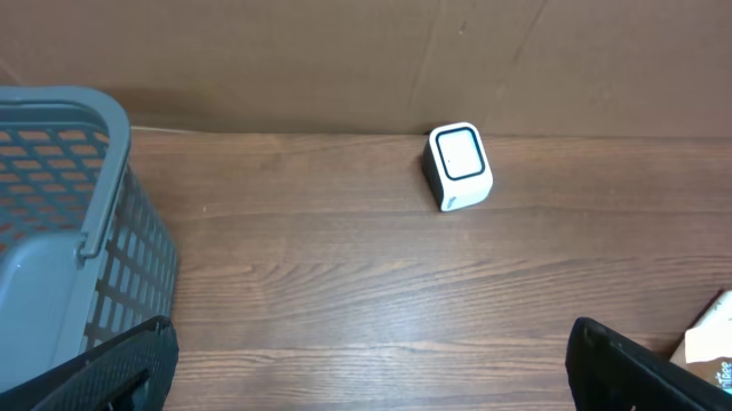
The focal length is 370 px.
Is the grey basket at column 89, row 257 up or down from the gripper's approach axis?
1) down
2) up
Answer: 1
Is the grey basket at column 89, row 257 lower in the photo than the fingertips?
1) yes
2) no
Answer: 2
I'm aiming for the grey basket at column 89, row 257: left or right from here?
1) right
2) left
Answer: 2
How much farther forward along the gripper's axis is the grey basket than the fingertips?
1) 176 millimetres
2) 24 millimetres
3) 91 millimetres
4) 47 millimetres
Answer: 1
